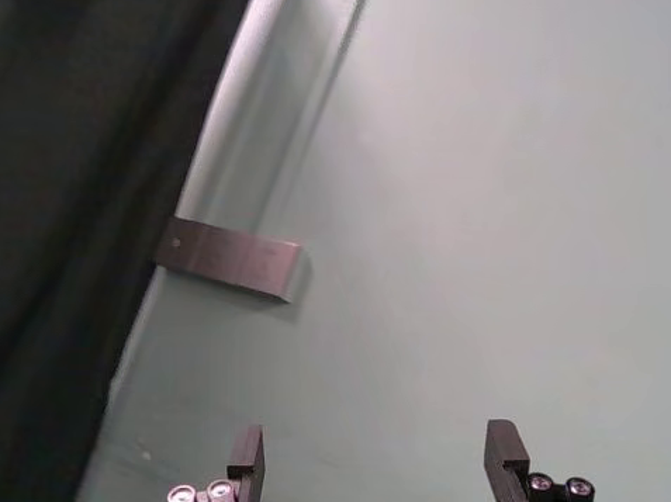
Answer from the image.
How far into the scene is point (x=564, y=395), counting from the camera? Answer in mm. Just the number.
691
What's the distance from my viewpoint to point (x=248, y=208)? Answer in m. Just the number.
0.941
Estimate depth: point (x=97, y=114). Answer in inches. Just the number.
33.7
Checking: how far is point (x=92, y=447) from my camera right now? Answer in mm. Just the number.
872
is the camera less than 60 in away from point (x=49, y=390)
Yes.
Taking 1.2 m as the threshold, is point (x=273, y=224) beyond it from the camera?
No.
